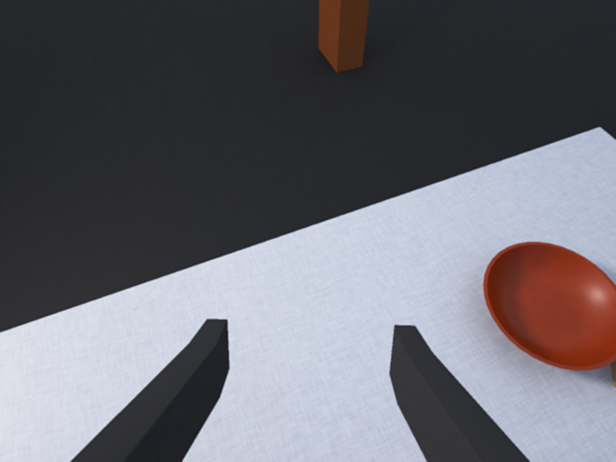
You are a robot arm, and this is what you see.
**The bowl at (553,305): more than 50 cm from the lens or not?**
no

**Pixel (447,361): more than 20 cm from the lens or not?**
yes

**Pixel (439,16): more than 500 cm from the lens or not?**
no

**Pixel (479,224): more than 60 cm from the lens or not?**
no

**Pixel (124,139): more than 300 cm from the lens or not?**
no

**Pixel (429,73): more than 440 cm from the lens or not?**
no

